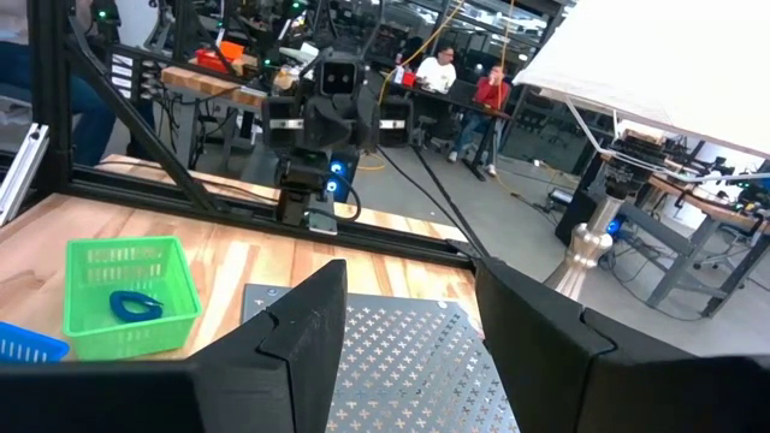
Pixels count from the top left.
- does the gripper need to shift right to line up with the blue bin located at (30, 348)
- no
- distance from camera to the blue bin?
- The distance from the camera to the blue bin is 12.6 inches.
- by how far is the blue bin above or below the gripper axis in the wrist cam image
- According to the wrist camera, the blue bin sits relative to the claw's center line at 6.3 inches down.
